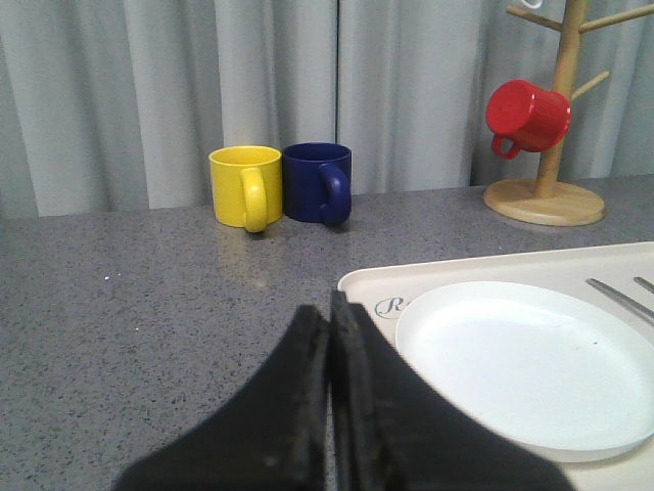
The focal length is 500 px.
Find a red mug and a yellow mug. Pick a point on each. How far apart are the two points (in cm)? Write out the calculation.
Red mug: pixel (527, 115), depth ≈ 55.3 cm
Yellow mug: pixel (246, 173), depth ≈ 57.8 cm
Gap across the image ≈ 31.9 cm
Depth gap = 57.8 - 55.3 = 2.5 cm
Total distance = √(gap across the image² + depth gap²) = √(31.9² + 2.5²) = 32.0 cm
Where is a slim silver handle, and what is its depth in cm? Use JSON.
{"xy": [618, 297], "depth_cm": 46.0}
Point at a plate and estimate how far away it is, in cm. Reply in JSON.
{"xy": [534, 362], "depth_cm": 37.9}
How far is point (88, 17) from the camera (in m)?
0.612
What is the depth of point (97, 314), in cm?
44.5
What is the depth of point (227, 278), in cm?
50.0
